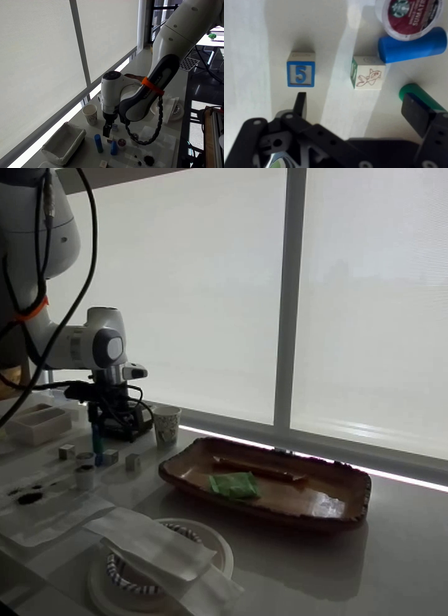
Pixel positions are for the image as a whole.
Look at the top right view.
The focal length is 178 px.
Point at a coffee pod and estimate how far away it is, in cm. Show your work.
Location: (409, 13)
Edge pixels: (381, 16), (438, 16)
Size in the image = 438 - 381 = 57 px
Real size: about 4.7 cm
Distance from the camera = focal length * real size / size in the image = 178 * 4.7 / 57 = 14.7 cm
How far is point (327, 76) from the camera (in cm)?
22.0
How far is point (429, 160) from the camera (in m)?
0.07
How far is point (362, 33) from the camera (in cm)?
19.7
